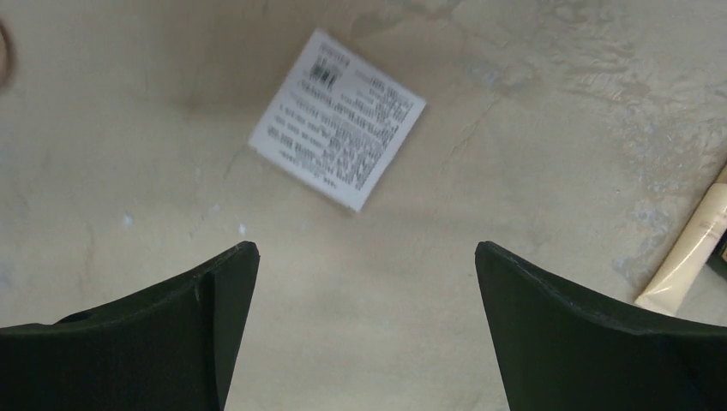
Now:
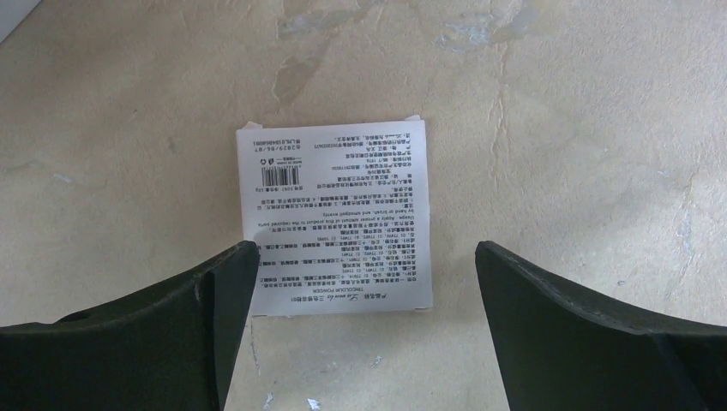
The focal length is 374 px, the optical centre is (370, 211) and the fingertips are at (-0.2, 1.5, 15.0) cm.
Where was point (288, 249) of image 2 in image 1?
[298, 120]
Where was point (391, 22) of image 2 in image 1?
[446, 35]
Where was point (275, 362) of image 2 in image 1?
[236, 187]
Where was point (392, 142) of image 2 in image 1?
[400, 102]
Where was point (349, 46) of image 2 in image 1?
[414, 30]
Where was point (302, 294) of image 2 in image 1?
[288, 151]
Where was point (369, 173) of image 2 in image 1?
[376, 110]
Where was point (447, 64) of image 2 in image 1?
[460, 83]
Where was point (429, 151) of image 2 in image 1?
[416, 123]
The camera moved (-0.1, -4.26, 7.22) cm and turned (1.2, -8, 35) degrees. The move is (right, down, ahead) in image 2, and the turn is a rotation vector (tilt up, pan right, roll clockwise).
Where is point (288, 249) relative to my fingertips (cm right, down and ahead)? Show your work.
In image 1: (298, 120)
Lens distortion: small
Without the rotation = (298, 120) rotated by (-1.2, 8, -35) degrees = (313, 171)
Disparity in y = 171 - 249 = -78 px
Pixels from centre = 171 - 211 = -40 px
Depth = (focal length * move down - pixels from centre * move ahead) / disparity = (374 * (-4.26) - (-40) * 7.22) / (-78) = (-1593.24 - (-288.8)) / (-78) = -1304.44 / (-78) = 16.7 cm
Right of the camera = (x - centre x) * depth / focal length = (288 - 370) * 16.7 / 374 = -3.7 cm
Down from the camera = (y - centre y) * depth / focal length = (249 - 211) * 16.7 / 374 = 1.7 cm
From the fingertips = (right, down, depth) - fingertips = (-3.7, 1.7, 16.7) - (-0.2, 1.5, 15.0) = (-3.5, 0.2, 1.7) cm
Between the fingers? maybe
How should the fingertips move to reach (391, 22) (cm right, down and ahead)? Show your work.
In image 1: (446, 35)
Lens distortion: small
Without the rotation = (446, 35) rotated by (-1.2, 8, -35) degrees = (382, 14)
Disparity in x = 382 - 391 = -9 px, too small to triangulate
Depth by eye ~ 16.2 cm
Right of the camera = (x - centre x) * depth / focal length = (391 - 370) * 16.2 / 374 = 0.9 cm
Down from the camera = (y - centre y) * depth / focal length = (22 - 211) * 16.2 / 374 = -8.2 cm
From the fingertips = (right, down, depth) - fingertips = (0.9, -8.2, 16.2) - (-0.2, 1.5, 15.0) = (1.1, -9.7, 1.2) cm
Between the fingers? no
